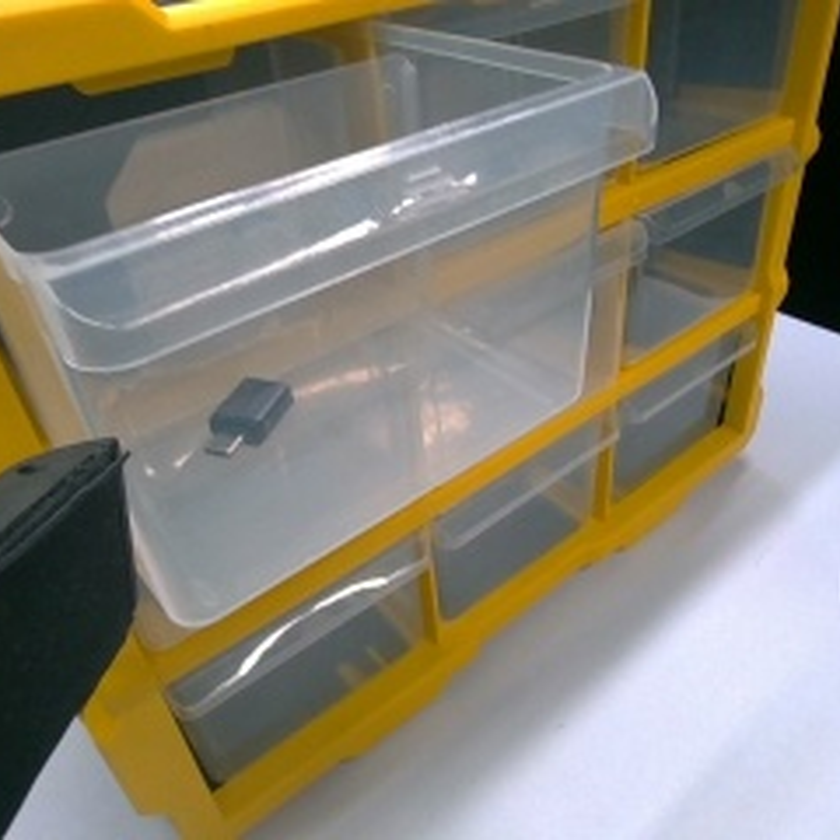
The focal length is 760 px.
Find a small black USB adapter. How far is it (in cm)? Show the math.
Position in the image: (236, 428)
Edge pixels: (216, 452), (276, 383)
Apparent span = sqrt((276 - 216)**2 + (452 - 383)**2) = 91 px
Physical span ~ 1.6 cm
Distance from the camera = focal length * physical span / apparent span = 760 * 1.6 / 91 = 13.4 cm
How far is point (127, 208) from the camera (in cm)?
16.5
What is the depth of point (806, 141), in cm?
36.9
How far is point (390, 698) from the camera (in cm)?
34.4
